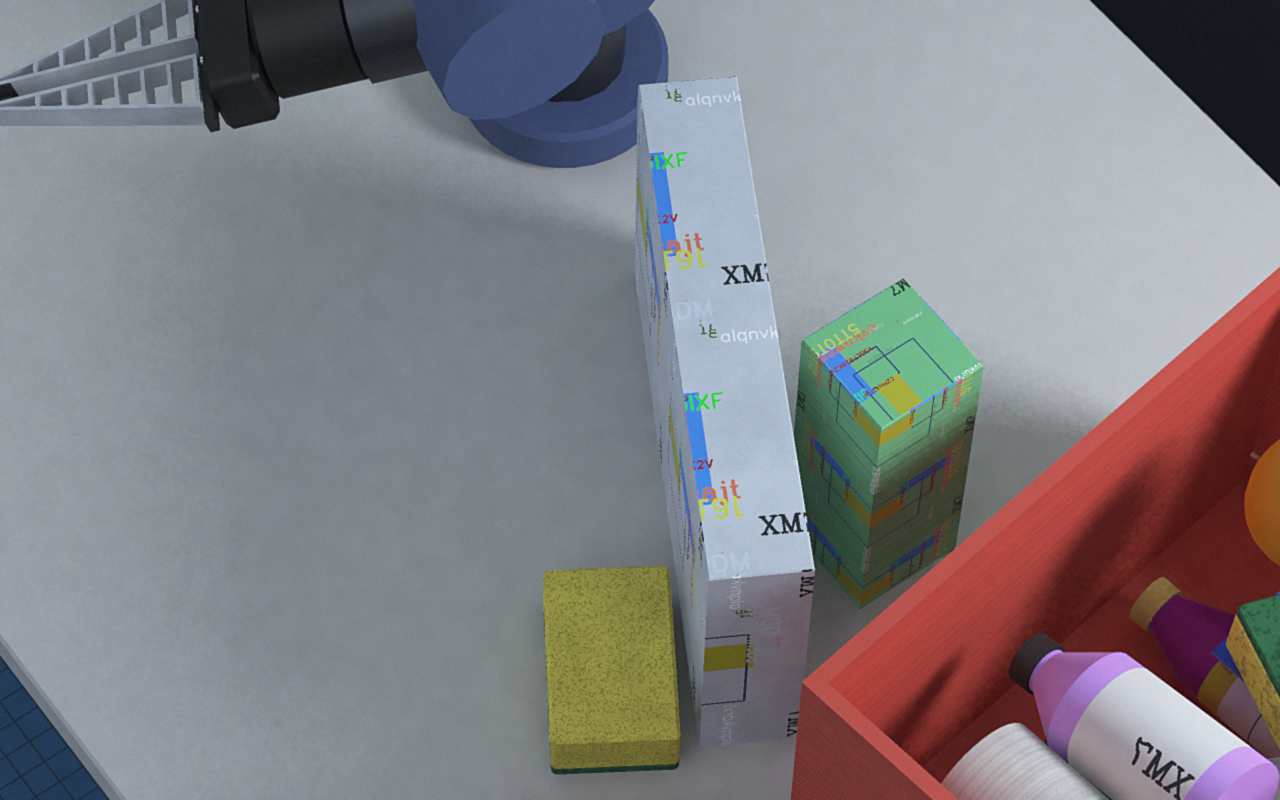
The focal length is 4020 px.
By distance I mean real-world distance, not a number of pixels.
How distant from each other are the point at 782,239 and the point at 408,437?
26.2 cm

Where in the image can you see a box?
[721,413]

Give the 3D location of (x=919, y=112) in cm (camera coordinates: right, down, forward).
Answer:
(17.2, -17.7, 247.2)

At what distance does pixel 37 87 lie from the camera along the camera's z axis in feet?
7.306

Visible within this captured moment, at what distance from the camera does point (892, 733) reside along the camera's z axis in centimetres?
214.7

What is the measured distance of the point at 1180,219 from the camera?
2432mm

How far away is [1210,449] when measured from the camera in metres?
2.241

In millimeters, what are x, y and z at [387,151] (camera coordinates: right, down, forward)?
(-154, -151, 2452)

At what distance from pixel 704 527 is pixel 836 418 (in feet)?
0.380

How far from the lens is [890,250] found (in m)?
2.417

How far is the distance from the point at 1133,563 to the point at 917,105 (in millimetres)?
356

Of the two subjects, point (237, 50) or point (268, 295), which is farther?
point (268, 295)

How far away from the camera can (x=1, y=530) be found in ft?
7.568

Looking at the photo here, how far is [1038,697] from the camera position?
2.094 metres

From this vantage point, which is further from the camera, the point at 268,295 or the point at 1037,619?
the point at 268,295

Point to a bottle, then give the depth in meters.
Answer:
(1135, 729), 2.045 meters

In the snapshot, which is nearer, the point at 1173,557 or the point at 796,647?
the point at 796,647

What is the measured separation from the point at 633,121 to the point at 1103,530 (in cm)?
42.4

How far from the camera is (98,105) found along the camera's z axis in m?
2.198
